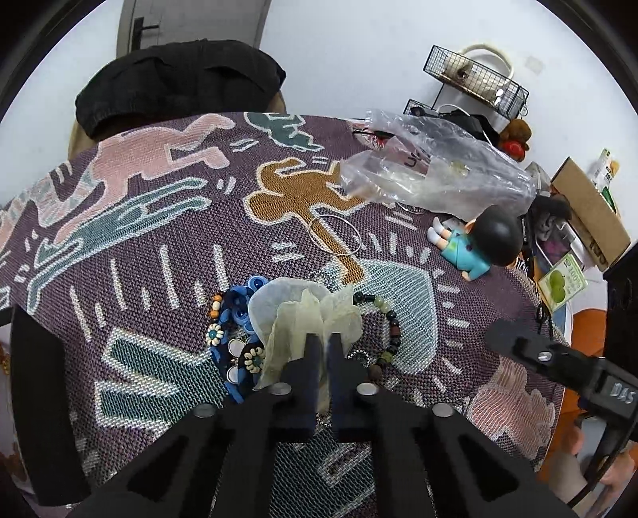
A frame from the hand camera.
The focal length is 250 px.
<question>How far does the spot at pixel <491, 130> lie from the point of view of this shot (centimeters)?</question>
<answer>About 43.6 cm.</answer>
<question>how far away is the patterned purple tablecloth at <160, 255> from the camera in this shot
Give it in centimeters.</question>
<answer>About 16.5 cm.</answer>
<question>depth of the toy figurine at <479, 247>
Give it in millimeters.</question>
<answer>About 207 mm.</answer>
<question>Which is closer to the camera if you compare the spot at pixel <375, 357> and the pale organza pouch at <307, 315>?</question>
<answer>The pale organza pouch at <307, 315>.</answer>
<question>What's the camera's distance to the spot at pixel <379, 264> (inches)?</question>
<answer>About 8.4 in.</answer>
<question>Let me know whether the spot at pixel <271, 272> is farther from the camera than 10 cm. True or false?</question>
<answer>True.</answer>
